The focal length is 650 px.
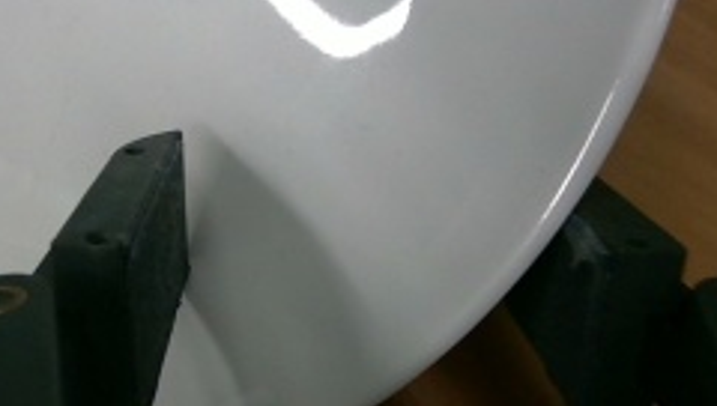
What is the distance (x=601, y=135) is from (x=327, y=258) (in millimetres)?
38

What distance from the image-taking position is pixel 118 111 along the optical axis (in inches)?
4.25

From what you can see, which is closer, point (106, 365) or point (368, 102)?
point (106, 365)

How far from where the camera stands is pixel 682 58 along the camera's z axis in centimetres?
11.6

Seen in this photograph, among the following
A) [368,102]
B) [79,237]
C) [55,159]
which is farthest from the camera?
[55,159]

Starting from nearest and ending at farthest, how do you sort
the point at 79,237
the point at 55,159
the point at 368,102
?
the point at 79,237 → the point at 368,102 → the point at 55,159

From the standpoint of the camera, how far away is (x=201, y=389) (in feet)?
0.293

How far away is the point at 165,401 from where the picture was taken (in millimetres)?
90

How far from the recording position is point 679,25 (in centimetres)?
11.6

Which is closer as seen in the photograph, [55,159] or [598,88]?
[598,88]

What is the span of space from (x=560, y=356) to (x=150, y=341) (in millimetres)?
47

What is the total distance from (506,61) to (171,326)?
0.055m

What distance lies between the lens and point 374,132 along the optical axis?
0.089 metres

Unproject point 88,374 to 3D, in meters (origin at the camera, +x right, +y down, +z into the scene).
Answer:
(-0.029, 0.019, 0.069)

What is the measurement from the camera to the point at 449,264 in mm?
82

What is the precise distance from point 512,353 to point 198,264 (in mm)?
56

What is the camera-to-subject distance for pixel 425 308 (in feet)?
0.270

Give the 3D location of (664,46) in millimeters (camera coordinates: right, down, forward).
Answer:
(52, -27, 116)

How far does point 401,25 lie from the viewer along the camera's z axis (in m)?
0.088

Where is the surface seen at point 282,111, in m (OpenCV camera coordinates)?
(-0.011, -0.013, 0.095)

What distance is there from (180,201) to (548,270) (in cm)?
4.9

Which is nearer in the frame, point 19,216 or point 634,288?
point 634,288
